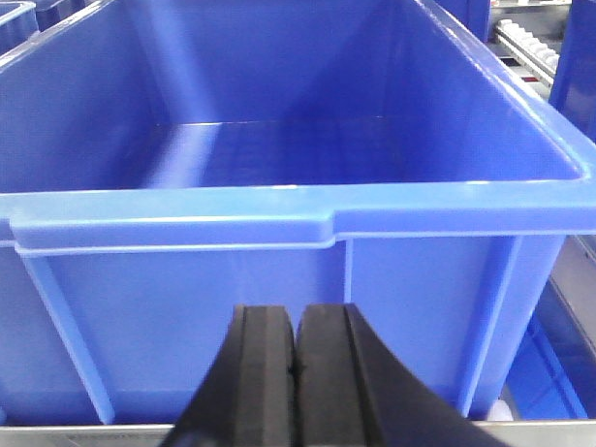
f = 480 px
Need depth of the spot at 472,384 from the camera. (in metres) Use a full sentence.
Along the camera's viewing axis, the spot at 472,384 is 0.26 m out.
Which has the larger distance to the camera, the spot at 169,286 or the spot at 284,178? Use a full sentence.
Comparing the spot at 169,286 with the spot at 284,178, the object at greater depth is the spot at 284,178.
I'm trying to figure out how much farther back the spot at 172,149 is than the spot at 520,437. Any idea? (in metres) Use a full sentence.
The spot at 172,149 is more remote from the camera than the spot at 520,437 by 0.30 m.
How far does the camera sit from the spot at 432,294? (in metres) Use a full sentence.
The z-distance from the camera to the spot at 432,294 is 0.22 m.
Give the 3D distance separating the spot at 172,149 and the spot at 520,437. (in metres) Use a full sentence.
The segment joining the spot at 172,149 and the spot at 520,437 has a length of 0.47 m.
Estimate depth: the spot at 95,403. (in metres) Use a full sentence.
The estimated depth of the spot at 95,403 from the camera is 0.26 m.
